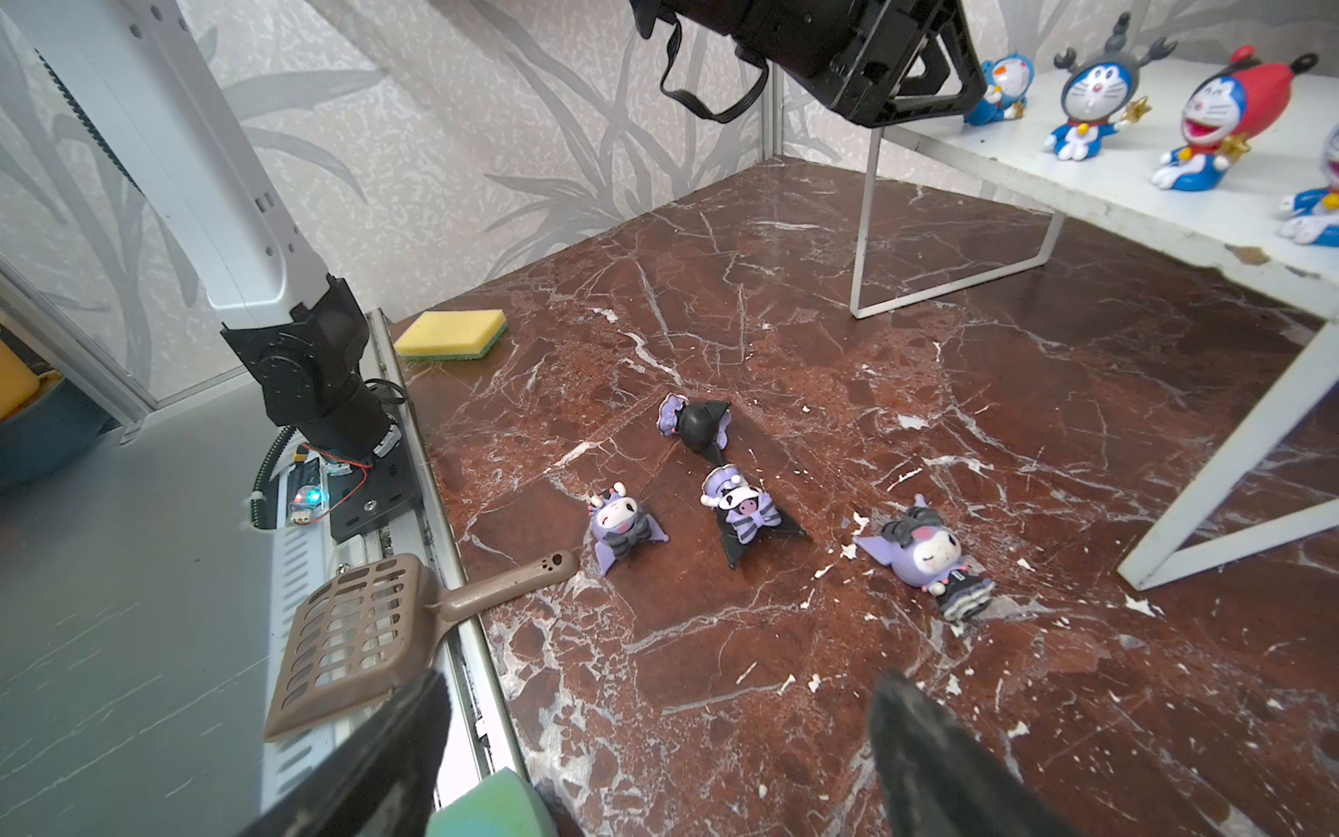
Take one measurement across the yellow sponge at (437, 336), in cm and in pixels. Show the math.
Physical size ≈ 12.7 cm
Opposite edges: (399, 337), (502, 335)
Size in pixels = √((502 − 399)² + (337 − 335)²) = 103 px
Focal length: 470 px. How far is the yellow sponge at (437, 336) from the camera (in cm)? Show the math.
Depth = focal length × physical size / size in pixels = 470 × 12.7 / 103 = 58.0 cm
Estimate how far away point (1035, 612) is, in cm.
25.7
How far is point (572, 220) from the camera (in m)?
0.78
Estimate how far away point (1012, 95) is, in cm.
30.4
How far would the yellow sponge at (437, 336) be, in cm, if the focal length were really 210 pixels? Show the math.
Depth = focal length × physical size / size in pixels = 210 × 12.7 / 103 = 25.9 cm
